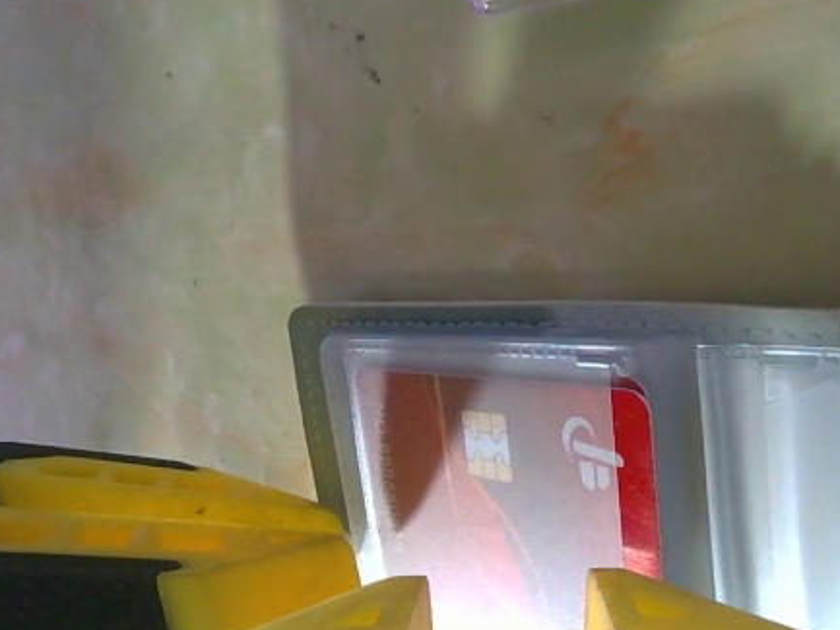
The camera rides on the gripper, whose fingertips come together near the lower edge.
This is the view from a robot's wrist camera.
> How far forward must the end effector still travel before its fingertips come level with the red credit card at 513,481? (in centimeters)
2.4 centimeters.
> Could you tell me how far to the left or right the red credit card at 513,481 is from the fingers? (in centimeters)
Right: 0.1 centimeters.
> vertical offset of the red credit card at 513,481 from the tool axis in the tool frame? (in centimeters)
Up: 0.1 centimeters.
